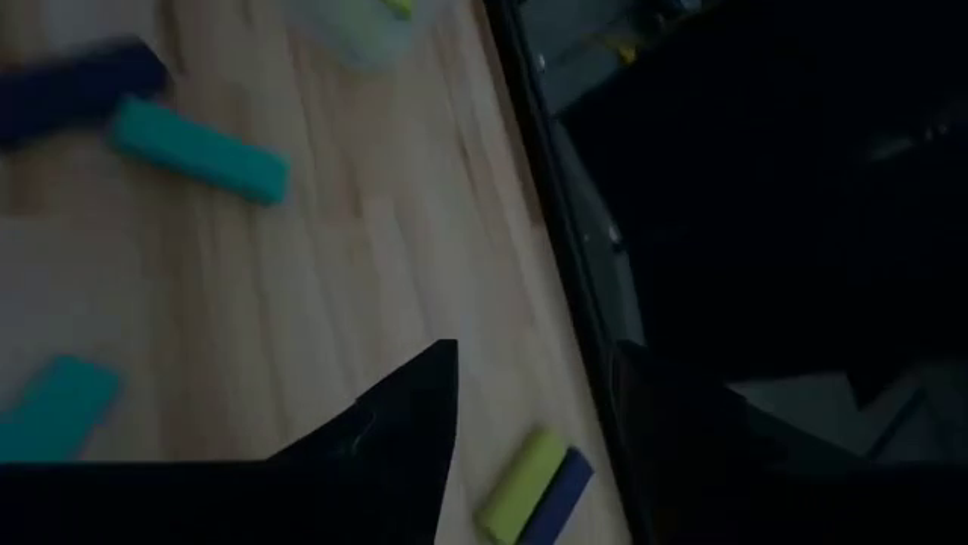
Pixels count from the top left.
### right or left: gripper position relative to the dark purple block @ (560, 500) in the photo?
Left.

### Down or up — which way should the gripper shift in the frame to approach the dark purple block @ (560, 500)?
Down.

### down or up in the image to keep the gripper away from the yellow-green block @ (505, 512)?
Up.

